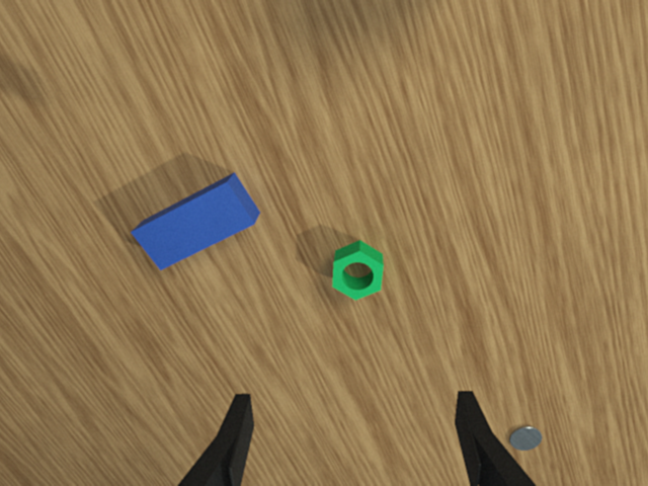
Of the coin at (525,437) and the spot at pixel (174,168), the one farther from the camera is the coin at (525,437).
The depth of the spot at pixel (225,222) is 0.249 m.
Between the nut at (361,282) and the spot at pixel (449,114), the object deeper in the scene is the nut at (361,282).
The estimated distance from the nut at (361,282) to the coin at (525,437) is 0.159 m.
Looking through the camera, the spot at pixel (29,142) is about 0.255 m away.
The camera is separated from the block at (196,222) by 0.250 m.
